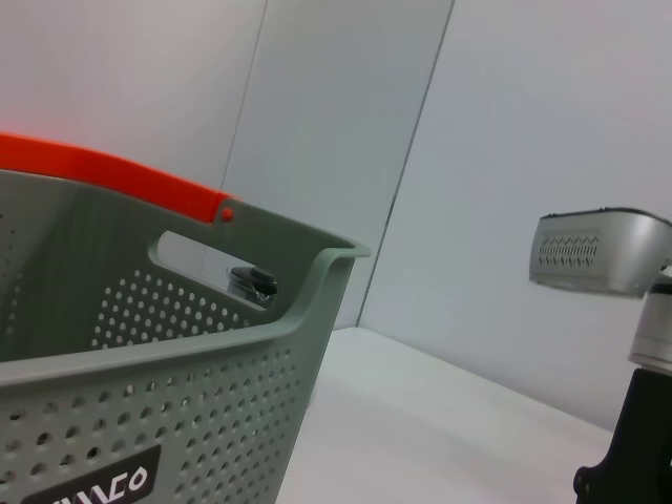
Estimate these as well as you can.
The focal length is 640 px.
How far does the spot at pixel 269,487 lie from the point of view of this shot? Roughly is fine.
~347 millimeters

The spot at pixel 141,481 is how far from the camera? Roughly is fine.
~242 millimeters

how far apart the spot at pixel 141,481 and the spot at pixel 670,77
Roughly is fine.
~789 millimeters

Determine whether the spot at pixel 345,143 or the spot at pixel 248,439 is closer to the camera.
The spot at pixel 248,439

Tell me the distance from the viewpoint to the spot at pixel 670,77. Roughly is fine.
~785 millimeters

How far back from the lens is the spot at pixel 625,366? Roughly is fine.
~815 millimeters

